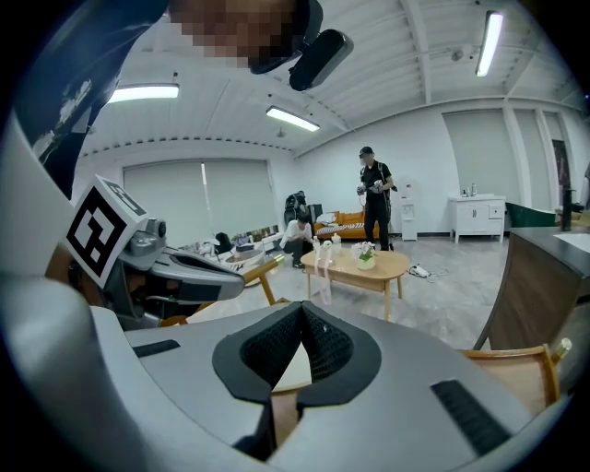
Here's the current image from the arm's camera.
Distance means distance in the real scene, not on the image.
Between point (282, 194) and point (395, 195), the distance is 9.4 ft.
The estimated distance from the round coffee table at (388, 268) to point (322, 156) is 11.8 ft.
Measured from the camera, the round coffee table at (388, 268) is 2.8 ft away.
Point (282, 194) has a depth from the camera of 12.8 ft.
